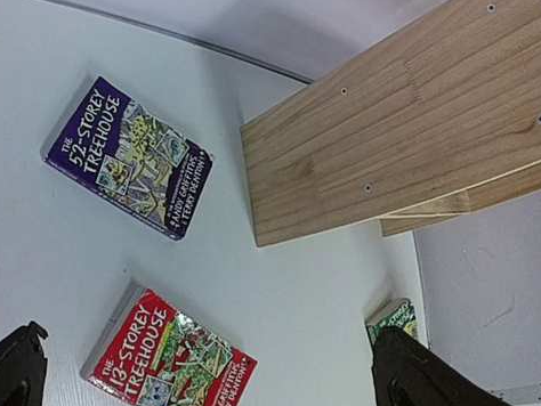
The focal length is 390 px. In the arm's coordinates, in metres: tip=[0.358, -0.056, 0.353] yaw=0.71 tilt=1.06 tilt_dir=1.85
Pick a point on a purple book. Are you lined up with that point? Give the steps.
Purple book: pixel (114, 148)
Going straight down, the gripper lands at: (16, 325)
Gap right in the picture ≈ 0.083 m
Gap up in the picture ≈ 0.221 m
Picture right, in the arm's axes = (cos(yaw), sin(yaw)) = (cos(0.71), sin(0.71)) = (0.758, 0.652)
Picture up, in the arm's axes = (-sin(yaw), cos(yaw)) = (-0.652, 0.758)
Move = gap right × picture right + gap up × picture up = 0.083 × (0.758, 0.652) + 0.221 × (-0.652, 0.758) = (-0.081, 0.222) m
Target = tip + move = (0.358, -0.056) + (-0.081, 0.222) = (0.277, 0.166) m
Length of the move = √((-0.081)² + 0.222²) = 0.236 m
Lined up (within 0.02 m)? 0.236 ≥ 0.02, so no
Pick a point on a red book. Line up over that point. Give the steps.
Red book: pixel (155, 359)
Going straight down, the gripper lands at: (16, 325)
Gap right in the picture ≈ 0.159 m
Gap up in the picture ≈ -0.025 m
Picture right, in the arm's axes = (cos(yaw), sin(yaw)) = (cos(0.71), sin(0.71)) = (0.758, 0.652)
Picture up, in the arm's axes = (-sin(yaw), cos(yaw)) = (-0.652, 0.758)
Move = gap right × picture right + gap up × picture up = 0.159 × (0.758, 0.652) + (-0.025) × (-0.652, 0.758) = (0.137, 0.085) m
Target = tip + move = (0.358, -0.056) + (0.137, 0.085) = (0.495, 0.029) m
Length of the move = √(0.137² + 0.085²) = 0.161 m
Lined up before moving (within 0.02 m)? 0.161 ≥ 0.02, so no
